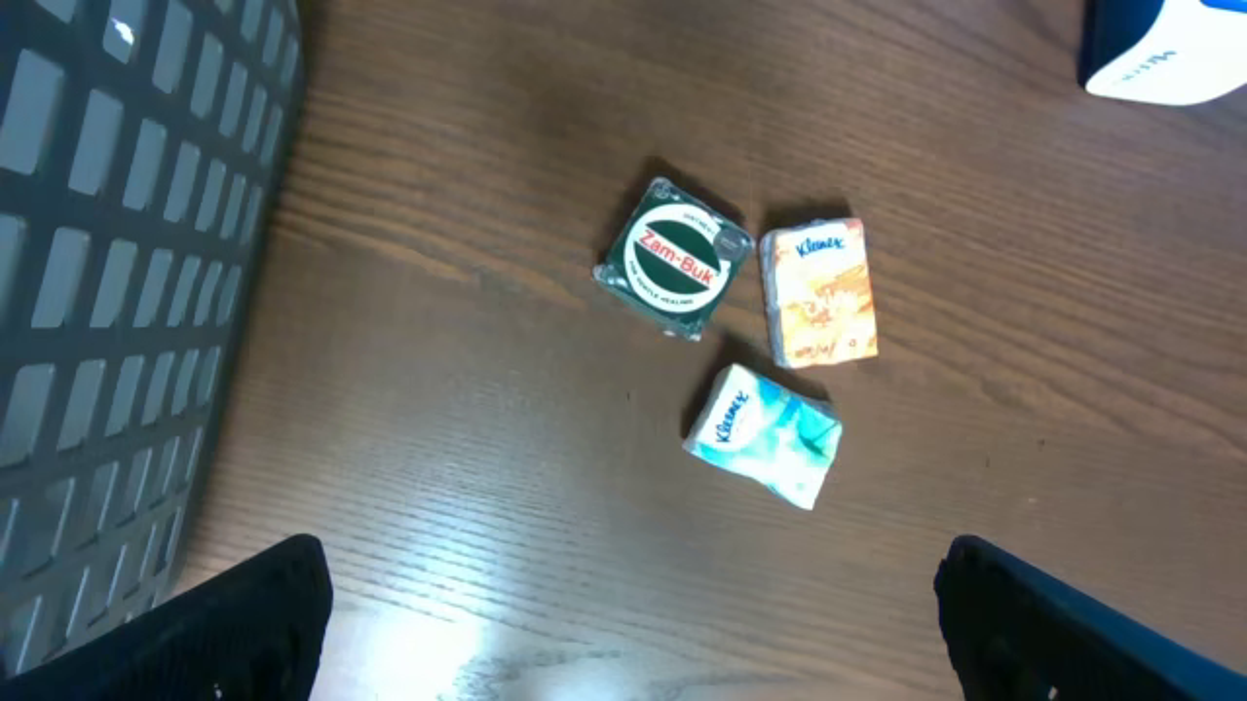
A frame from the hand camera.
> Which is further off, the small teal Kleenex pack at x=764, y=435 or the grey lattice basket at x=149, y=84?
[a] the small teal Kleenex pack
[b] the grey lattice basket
[a]
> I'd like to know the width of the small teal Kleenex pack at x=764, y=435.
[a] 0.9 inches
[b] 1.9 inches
[b]
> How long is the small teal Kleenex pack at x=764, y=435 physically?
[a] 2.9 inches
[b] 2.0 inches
[a]
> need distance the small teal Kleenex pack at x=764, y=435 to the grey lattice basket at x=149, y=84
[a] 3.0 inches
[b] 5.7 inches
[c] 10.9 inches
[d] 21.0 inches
[c]
